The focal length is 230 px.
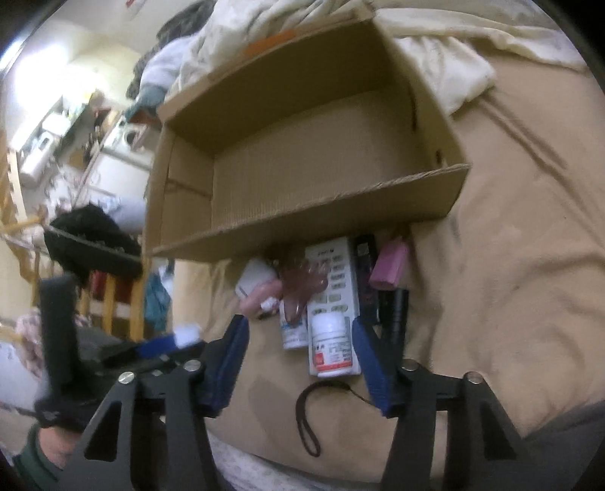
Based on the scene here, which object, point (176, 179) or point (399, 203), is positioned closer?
point (399, 203)

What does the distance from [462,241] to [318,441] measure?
214 mm

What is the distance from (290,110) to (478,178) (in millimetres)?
229

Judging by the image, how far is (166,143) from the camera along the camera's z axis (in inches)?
9.25

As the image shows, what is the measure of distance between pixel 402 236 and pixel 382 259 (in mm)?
30

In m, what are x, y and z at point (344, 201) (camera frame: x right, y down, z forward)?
(0.024, -0.033, 0.122)

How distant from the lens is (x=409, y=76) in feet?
0.371

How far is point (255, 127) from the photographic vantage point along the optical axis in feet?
0.906

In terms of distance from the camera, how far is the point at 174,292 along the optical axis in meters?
0.356

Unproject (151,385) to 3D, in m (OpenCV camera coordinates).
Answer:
(-0.054, 0.044, 0.062)

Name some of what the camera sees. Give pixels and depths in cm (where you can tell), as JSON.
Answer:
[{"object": "pink block", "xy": [390, 264], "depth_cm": 16.8}, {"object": "white pill bottle", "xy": [331, 340], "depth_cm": 15.7}, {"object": "smaller bottle", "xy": [293, 332], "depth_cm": 19.7}, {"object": "white remote", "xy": [333, 276], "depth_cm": 19.8}, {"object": "black flashlight", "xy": [393, 314], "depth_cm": 16.6}, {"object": "crumpled white duvet", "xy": [435, 64]}]

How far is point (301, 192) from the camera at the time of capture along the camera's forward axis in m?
0.242

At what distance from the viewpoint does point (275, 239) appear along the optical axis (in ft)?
0.651

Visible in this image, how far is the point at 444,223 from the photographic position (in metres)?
0.163

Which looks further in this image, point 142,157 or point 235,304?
point 142,157

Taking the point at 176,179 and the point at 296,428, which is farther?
the point at 176,179

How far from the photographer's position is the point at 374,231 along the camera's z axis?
0.652 feet

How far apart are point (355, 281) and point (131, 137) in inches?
123.76
